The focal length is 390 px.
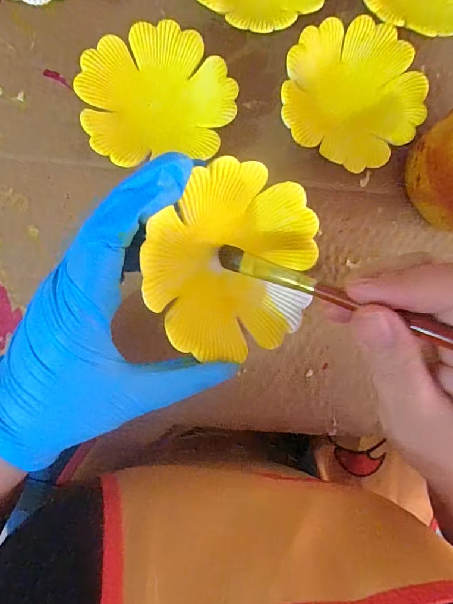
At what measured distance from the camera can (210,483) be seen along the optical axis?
0.22m

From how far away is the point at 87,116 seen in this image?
25.7 centimetres

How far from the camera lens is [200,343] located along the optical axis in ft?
0.64

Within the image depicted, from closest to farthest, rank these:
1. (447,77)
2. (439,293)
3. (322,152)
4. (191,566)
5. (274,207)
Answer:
(439,293) → (191,566) → (274,207) → (322,152) → (447,77)

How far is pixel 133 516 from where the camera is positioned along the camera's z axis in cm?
18.2

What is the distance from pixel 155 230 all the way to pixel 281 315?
9.1cm

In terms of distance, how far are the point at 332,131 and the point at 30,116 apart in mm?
214

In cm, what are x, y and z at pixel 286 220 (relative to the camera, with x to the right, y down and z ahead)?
(3.2, -4.4, 21.0)

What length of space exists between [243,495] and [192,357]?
0.08 m

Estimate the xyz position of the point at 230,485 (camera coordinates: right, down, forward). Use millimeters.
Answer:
(2, 102, 215)

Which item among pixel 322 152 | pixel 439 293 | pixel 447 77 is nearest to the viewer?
pixel 439 293

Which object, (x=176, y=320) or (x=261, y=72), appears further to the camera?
(x=261, y=72)

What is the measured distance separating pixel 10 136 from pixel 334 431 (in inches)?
12.30

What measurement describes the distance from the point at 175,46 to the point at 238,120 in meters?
0.06

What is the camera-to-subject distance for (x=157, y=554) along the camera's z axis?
0.17 metres

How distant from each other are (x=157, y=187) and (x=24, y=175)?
168mm

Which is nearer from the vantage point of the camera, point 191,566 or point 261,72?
point 191,566

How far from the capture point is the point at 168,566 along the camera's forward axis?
6.39 inches

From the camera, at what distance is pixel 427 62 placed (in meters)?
0.30

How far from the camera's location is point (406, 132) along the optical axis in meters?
0.27

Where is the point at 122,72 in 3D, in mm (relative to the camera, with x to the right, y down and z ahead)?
(-71, -157, 266)

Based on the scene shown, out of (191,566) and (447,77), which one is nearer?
(191,566)

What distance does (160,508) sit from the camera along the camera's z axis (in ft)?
0.62
